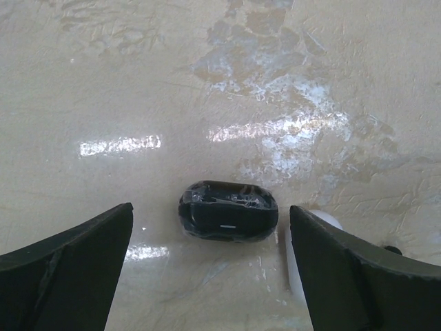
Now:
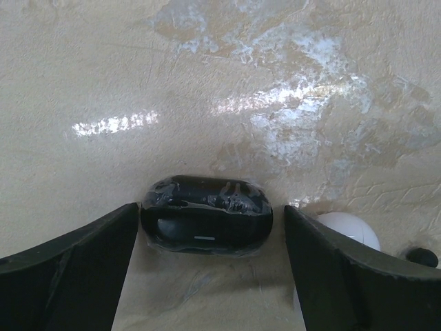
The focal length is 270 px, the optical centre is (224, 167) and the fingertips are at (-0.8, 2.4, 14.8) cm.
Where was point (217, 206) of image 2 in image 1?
[238, 202]
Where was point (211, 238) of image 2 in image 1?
[233, 227]
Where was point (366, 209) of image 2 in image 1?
[348, 214]
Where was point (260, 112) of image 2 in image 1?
[269, 137]
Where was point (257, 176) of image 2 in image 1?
[265, 185]
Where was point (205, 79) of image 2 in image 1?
[229, 110]
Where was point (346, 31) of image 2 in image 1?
[333, 81]
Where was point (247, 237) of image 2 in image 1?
[260, 226]
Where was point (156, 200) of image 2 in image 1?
[193, 197]
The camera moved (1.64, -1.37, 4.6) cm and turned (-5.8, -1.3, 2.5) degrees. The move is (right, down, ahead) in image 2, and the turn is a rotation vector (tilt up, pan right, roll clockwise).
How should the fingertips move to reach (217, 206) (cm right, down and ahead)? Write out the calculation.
Same point in image 1: (238, 202)
Lens distortion: small
With the camera's turn undone = (238, 202) rotated by (5.8, 1.3, -2.5) degrees = (245, 174)
Disparity in y = 174 - 206 = -32 px
Pixels from centre = 174 - 167 = 7 px
Depth = (focal length * move down - pixels from centre * move ahead) / disparity = (270 * (-1.37) - 7 * 4.6) / (-32) = (-369.9 - 32.2) / (-32) = -402.1 / (-32) = 12.6 cm
Right of the camera = (x - centre x) * depth / focal length = (217 - 224) * 12.6 / 270 = -0.3 cm
Down from the camera = (y - centre y) * depth / focal length = (206 - 167) * 12.6 / 270 = 1.8 cm
Offset = (right, down, depth) - fingertips = (-0.3, 1.8, 12.6) - (-0.8, 2.4, 14.8) = (0.5, -0.6, -2.2) cm
Between the fingers? no
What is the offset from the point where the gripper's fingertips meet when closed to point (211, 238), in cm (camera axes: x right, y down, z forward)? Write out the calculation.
Same point in image 1: (233, 227)
Lens distortion: small
With the camera's turn undone = (233, 227) rotated by (5.8, 1.3, -2.5) degrees = (241, 198)
Disparity in y = 198 - 238 = -40 px
Pixels from centre = 198 - 167 = 31 px
Depth = (focal length * move down - pixels from centre * move ahead) / disparity = (270 * (-1.37) - 31 * 4.6) / (-40) = (-369.9 - 142.6) / (-40) = -512.5 / (-40) = 12.8 cm
Right of the camera = (x - centre x) * depth / focal length = (211 - 224) * 12.8 / 270 = -0.6 cm
Down from the camera = (y - centre y) * depth / focal length = (238 - 167) * 12.8 / 270 = 3.4 cm
Offset = (right, down, depth) - fingertips = (-0.6, 3.4, 12.8) - (-0.8, 2.4, 14.8) = (0.2, 1.0, -2.0) cm
Between the fingers? yes
